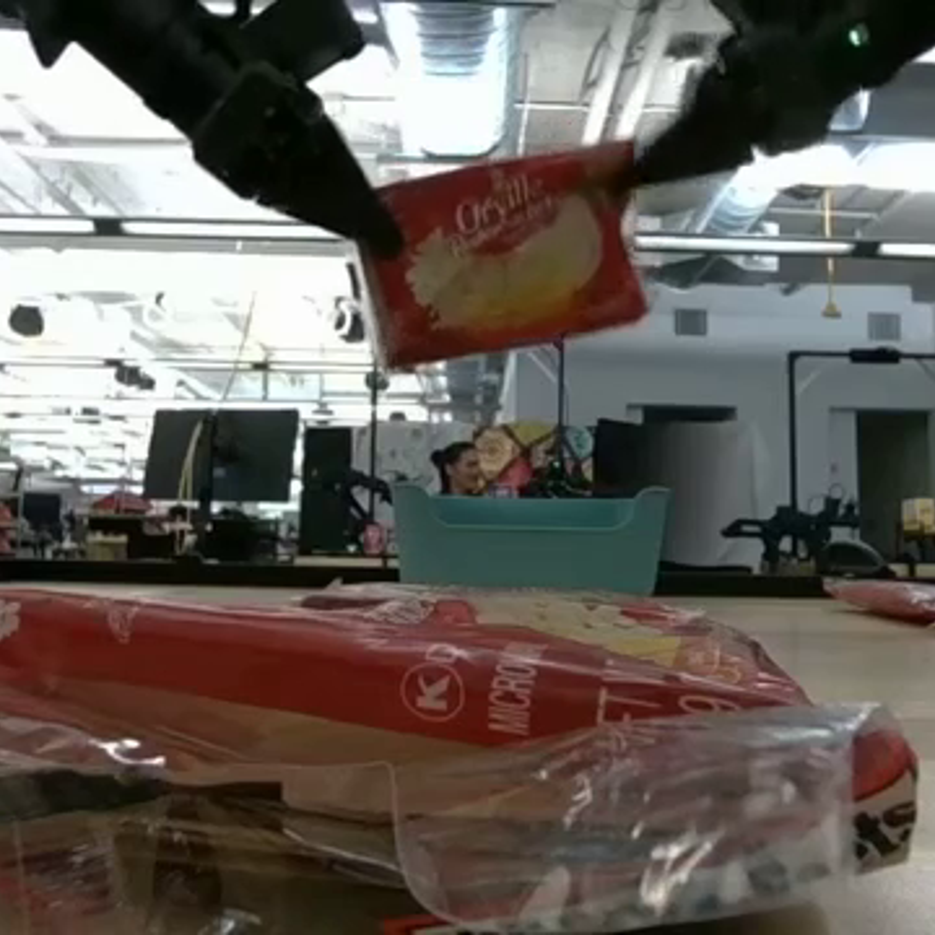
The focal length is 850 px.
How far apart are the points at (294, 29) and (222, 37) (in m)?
0.040
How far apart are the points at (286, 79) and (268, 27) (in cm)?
8.0
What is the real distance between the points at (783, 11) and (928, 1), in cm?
6.7
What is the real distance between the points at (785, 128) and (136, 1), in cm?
32.5
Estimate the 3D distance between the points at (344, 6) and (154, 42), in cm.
9.8
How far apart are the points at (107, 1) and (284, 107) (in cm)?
12.7
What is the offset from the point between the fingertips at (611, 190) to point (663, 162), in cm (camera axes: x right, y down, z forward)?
2.4, -0.7, -2.5
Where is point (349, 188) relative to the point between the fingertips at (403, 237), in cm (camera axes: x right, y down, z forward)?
-2.8, -2.1, -2.3
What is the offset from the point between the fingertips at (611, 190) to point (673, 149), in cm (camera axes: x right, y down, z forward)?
2.9, -1.3, -2.8
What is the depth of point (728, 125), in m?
0.422
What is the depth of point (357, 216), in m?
0.476
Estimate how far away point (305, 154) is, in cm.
44.3
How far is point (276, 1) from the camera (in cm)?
43.4
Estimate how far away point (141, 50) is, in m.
0.432
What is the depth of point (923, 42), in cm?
41.9
